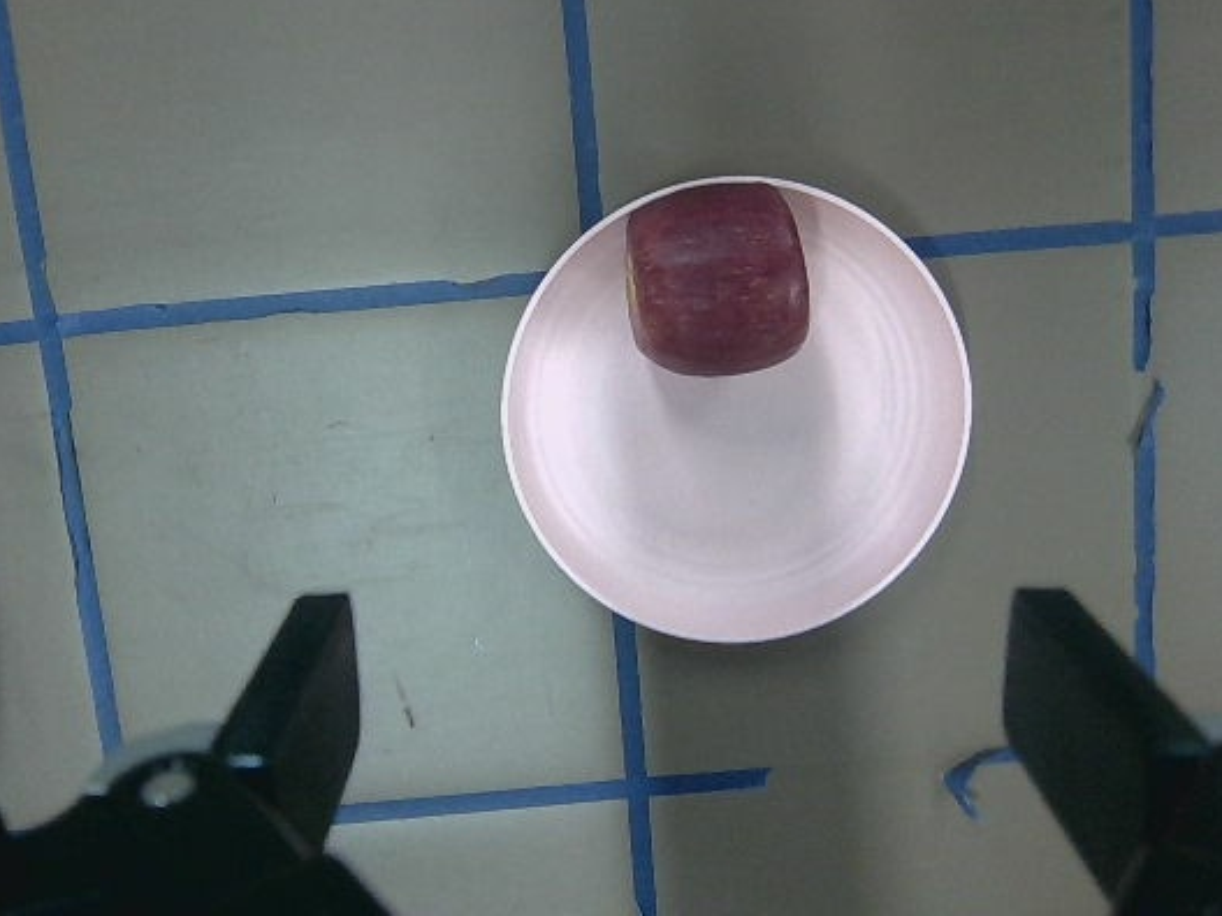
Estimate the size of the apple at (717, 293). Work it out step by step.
Actual size ≈ 7.3 cm
Opposite edges: (709, 184), (723, 374)
Apparent size = √((723 − 709)² + (374 − 184)²) = 191 px
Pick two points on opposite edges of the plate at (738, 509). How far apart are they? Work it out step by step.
Actual size ≈ 19.8 cm
Opposite edges: (502, 410), (970, 410)
Apparent size = 970 − 502 = 468 px
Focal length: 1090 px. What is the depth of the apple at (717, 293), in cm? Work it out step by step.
Distance from the camera = focal length × actual size ÷ apparent size = 1090 × 7.3 ÷ 191 = 41.7 cm
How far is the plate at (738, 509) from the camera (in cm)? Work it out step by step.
Distance from the camera = focal length × actual size ÷ apparent size = 1090 × 19.8 ÷ 468 = 46.1 cm
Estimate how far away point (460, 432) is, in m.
0.482
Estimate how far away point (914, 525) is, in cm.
46.7
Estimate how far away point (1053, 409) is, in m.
0.485
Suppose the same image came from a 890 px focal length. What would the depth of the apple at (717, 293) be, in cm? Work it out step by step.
Distance from the camera = focal length × actual size ÷ apparent size = 890 × 7.3 ÷ 191 = 34.0 cm
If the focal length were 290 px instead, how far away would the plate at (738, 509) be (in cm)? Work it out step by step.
Distance from the camera = focal length × actual size ÷ apparent size = 290 × 19.8 ÷ 468 = 12.3 cm
